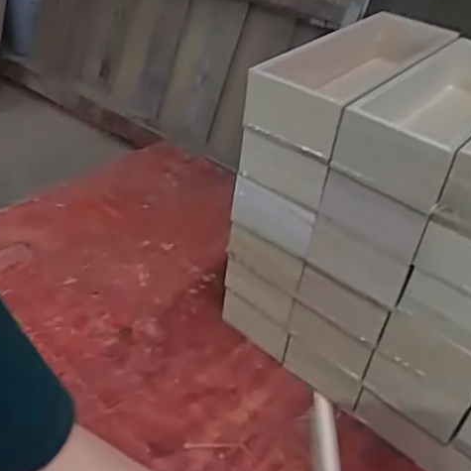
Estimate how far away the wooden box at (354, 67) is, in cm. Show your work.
Edges: (244, 126), (456, 33)
Actual size ≈ 25.3 cm
Apparent size = sqrt((456 - 244)^2 + (126 - 33)^2) = 232 px
Focal length ≈ 610 px
Depth = focal length * actual size / apparent size = 610 * 25.3 / 232 = 66.5 cm
